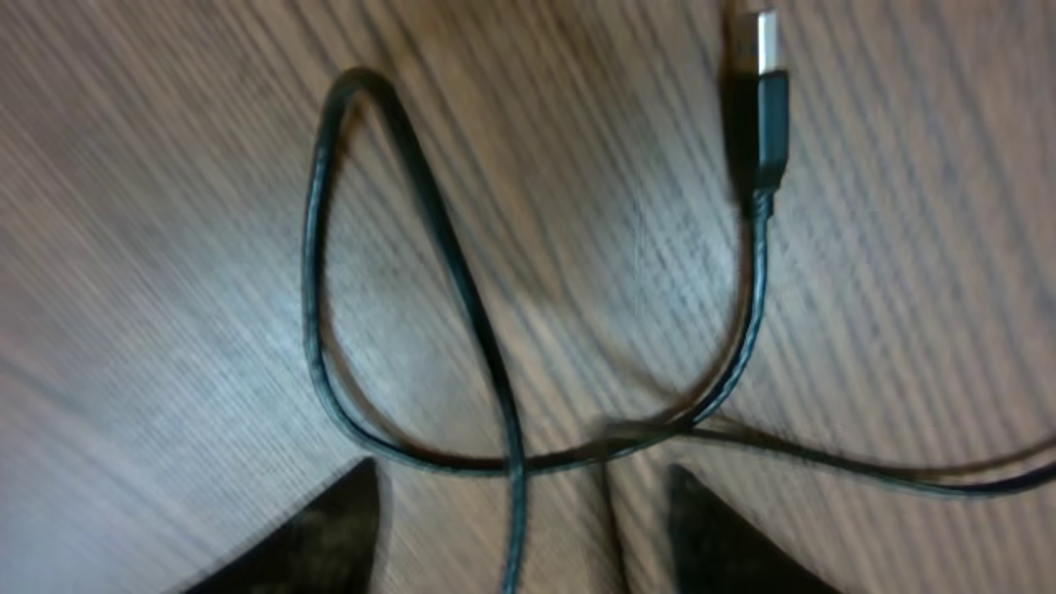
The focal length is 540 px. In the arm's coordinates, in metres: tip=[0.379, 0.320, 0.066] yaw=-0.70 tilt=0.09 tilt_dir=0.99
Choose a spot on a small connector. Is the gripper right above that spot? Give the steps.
Small connector: at (756, 76)
Going straight down, the gripper lands at: (529, 324)
Gap right in the picture ≈ 0.052 m
Gap up in the picture ≈ 0.069 m
Picture right, in the arm's axes = (cos(yaw), sin(yaw)) = (cos(-0.70), sin(-0.70)) = (0.765, -0.644)
Picture up, in the arm's axes = (-sin(yaw), cos(yaw)) = (0.644, 0.765)
Move = gap right * picture right + gap up * picture up = 0.052 * (0.765, -0.644) + 0.069 * (0.644, 0.765) = (0.084, 0.019) m
New position = tip + move = (0.379, 0.320) + (0.084, 0.019) = (0.463, 0.339) m
Distance to move = sqrt(0.084^2 + 0.019^2) = 0.086 m
Lined up (within 0.02 m)? 0.086 >= 0.02, so no
